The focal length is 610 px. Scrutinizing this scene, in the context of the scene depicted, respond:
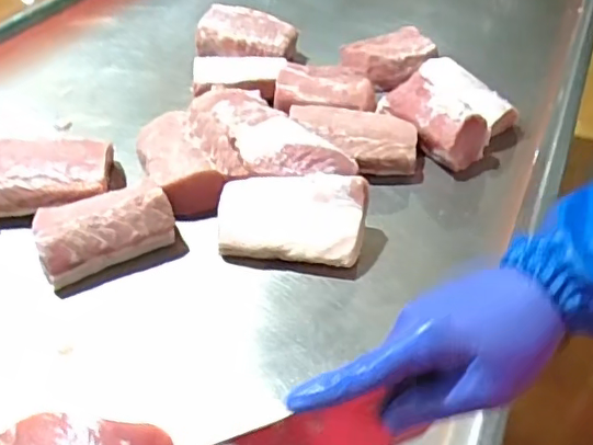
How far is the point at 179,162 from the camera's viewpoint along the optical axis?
32.45 inches

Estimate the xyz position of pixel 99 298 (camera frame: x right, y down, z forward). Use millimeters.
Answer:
(-235, 91, 722)

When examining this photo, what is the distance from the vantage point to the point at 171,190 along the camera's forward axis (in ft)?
2.580

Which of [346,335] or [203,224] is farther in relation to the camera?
[203,224]

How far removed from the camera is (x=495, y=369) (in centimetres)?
33.7

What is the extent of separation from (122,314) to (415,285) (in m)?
0.357

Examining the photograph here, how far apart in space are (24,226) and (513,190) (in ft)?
2.204

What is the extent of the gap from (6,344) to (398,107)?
2.100ft

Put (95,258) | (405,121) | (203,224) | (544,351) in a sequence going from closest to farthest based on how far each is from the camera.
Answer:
(544,351), (95,258), (203,224), (405,121)

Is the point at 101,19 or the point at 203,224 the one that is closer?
the point at 203,224

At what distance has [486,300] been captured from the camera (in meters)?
0.352

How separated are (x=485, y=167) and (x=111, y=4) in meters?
0.939

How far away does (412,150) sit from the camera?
2.929 ft

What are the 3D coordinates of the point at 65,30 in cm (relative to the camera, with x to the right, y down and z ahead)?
(-49.7, -41.3, 131.0)

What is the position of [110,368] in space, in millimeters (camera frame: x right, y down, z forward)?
(-199, 157, 648)

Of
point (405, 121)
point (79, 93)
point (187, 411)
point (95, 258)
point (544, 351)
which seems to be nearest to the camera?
point (544, 351)

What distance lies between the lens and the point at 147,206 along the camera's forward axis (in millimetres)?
751

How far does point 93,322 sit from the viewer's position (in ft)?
2.264

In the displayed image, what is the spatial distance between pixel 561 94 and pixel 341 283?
1.840 feet

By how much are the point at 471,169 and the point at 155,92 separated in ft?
1.834

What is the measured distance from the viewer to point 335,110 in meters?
0.936

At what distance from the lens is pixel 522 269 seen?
1.179 feet

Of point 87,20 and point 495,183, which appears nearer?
point 495,183
